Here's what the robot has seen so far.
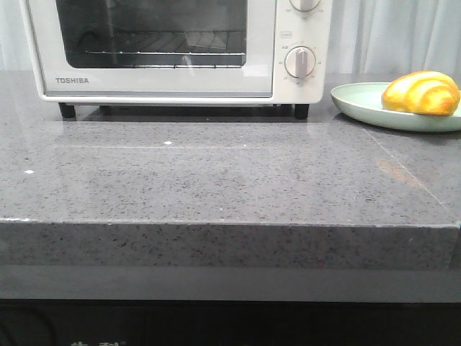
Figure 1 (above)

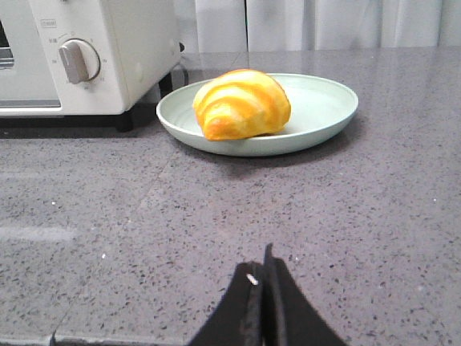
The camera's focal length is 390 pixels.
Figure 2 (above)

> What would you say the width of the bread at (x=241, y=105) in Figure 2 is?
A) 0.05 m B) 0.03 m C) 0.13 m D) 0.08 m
D)
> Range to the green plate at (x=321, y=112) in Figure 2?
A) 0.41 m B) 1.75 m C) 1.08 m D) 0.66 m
A)
